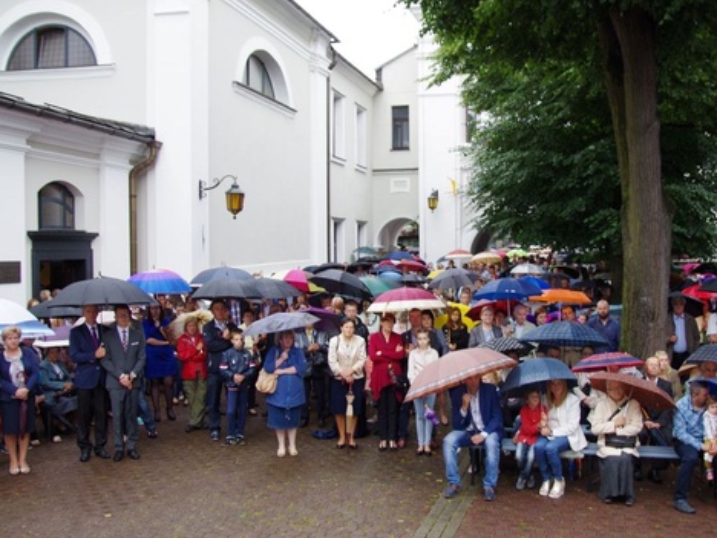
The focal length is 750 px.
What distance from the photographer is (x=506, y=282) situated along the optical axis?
40.7 feet

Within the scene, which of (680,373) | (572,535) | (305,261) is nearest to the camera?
(572,535)

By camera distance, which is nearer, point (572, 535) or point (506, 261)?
point (572, 535)

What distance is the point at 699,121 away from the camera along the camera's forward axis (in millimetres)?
16446

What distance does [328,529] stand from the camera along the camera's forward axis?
7.06 m

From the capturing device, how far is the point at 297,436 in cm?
1057

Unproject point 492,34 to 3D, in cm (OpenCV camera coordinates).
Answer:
(203, -355, 1125)

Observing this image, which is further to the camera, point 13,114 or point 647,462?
point 13,114

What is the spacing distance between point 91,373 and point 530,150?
11.9 meters

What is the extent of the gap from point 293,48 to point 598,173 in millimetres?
12049

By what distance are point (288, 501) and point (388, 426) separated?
2.26m

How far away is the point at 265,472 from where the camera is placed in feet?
29.0

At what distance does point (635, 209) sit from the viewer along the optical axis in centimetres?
967

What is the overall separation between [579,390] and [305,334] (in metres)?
4.07

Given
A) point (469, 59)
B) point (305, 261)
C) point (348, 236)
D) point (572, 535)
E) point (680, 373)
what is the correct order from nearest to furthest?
1. point (572, 535)
2. point (680, 373)
3. point (469, 59)
4. point (305, 261)
5. point (348, 236)

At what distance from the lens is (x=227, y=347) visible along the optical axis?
10456 millimetres

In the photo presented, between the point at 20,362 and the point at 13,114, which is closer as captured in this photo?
the point at 20,362

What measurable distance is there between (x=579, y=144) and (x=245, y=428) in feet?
36.7

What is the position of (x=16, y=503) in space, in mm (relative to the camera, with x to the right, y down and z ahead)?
(-3490, 2395, 7994)

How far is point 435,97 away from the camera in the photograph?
31.1m

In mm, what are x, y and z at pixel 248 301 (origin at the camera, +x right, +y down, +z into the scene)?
(-1901, 560, 13322)

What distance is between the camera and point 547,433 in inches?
310

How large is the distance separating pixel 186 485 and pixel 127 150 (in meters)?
10.6
